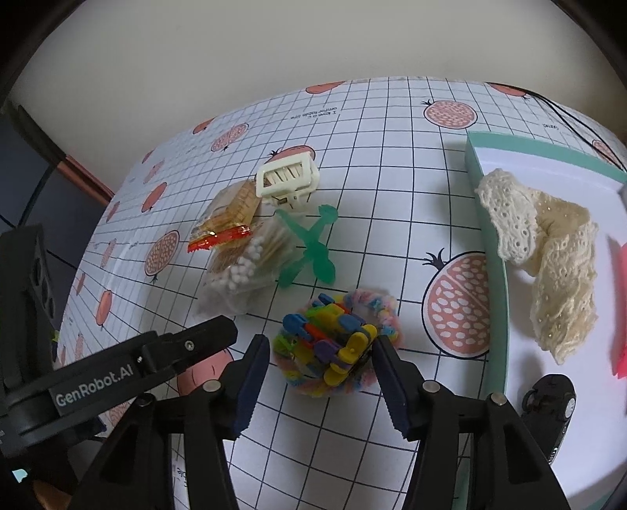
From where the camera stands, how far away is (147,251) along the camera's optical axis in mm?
276

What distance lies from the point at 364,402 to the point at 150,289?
26.0 cm

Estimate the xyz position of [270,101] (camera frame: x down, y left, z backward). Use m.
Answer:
(-0.305, 0.082, -0.334)

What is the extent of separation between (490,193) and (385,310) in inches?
3.45

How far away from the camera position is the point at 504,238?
89 mm

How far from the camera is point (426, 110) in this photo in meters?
0.204

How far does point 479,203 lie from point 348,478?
19.5cm

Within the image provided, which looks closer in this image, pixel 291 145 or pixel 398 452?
pixel 398 452

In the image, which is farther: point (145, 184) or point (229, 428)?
point (145, 184)

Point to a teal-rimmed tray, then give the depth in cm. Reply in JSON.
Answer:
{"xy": [498, 298], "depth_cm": 10.2}

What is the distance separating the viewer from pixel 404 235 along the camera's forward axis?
15.7cm

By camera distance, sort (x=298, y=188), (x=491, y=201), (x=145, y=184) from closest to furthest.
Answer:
(x=491, y=201) → (x=298, y=188) → (x=145, y=184)

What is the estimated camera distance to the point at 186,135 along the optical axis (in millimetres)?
436

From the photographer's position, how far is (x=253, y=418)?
141mm

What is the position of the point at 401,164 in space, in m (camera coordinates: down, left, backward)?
(-0.096, -0.072, -0.183)

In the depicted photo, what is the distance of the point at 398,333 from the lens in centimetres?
12.6

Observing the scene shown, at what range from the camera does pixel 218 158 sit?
0.304 m

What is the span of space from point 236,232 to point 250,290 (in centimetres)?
4.4
